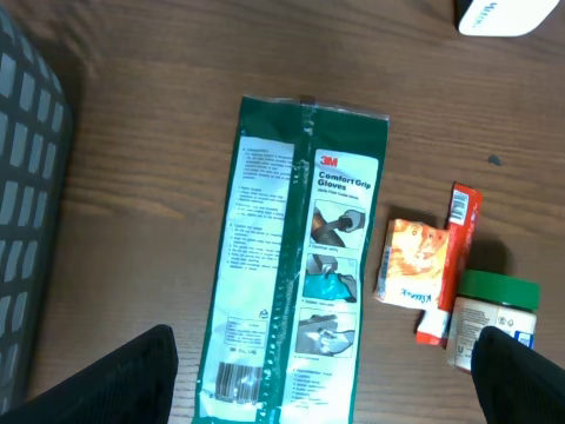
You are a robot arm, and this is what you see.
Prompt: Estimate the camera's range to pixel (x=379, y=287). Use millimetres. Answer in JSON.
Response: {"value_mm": 329}

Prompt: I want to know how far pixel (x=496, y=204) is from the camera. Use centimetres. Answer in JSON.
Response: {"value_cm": 36.4}

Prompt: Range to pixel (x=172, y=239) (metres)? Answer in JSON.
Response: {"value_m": 0.345}

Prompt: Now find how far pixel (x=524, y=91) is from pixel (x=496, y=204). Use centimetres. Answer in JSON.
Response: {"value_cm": 12.9}

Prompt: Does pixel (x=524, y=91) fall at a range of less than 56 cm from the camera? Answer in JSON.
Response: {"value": true}

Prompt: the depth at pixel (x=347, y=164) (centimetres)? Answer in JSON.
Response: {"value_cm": 34.5}

